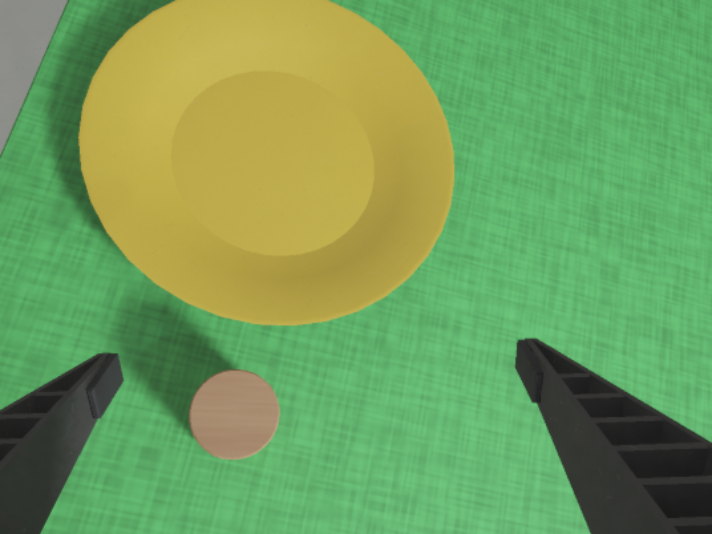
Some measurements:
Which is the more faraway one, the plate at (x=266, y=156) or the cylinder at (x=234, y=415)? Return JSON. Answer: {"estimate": "plate"}
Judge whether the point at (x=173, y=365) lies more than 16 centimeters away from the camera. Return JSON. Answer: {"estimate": true}
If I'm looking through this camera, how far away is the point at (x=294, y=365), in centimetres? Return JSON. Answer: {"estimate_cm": 35.8}
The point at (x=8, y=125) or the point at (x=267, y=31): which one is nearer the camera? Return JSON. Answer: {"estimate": "point at (x=267, y=31)"}
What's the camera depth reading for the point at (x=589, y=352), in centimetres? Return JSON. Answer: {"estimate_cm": 40.4}
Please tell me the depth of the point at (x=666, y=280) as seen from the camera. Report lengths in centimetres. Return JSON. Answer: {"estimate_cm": 43.6}
